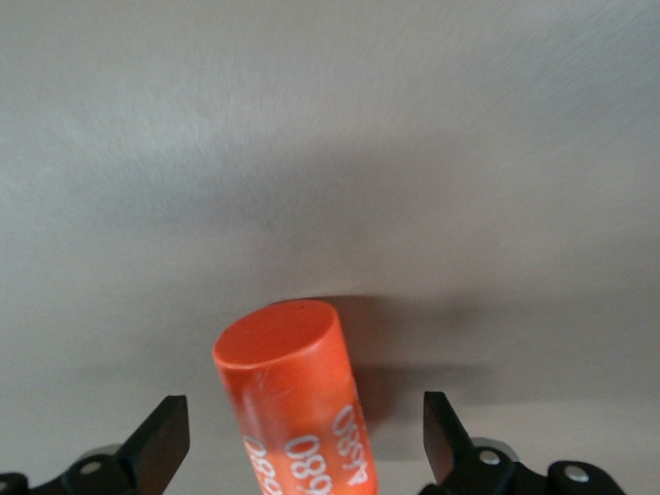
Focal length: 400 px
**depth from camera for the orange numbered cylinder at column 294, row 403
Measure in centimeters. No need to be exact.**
About 13 centimeters.

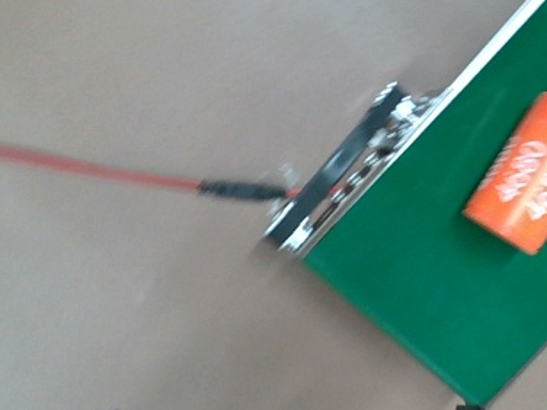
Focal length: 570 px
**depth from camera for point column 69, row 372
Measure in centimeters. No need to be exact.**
About 41 centimeters.

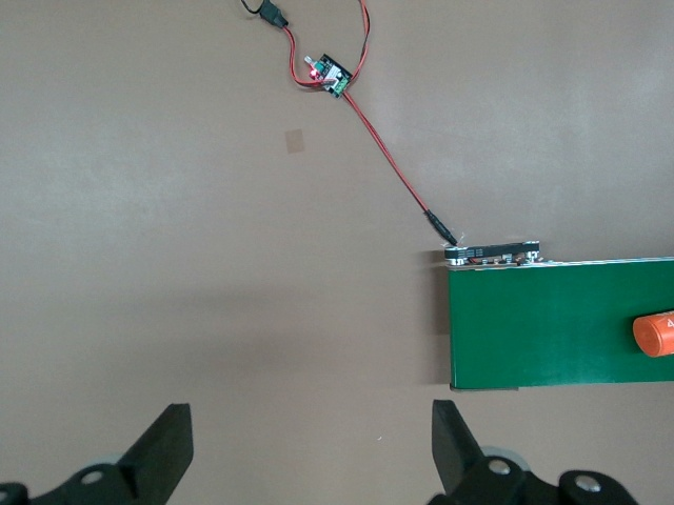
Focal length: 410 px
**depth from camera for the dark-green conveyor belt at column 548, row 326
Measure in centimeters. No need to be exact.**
About 49 centimeters.

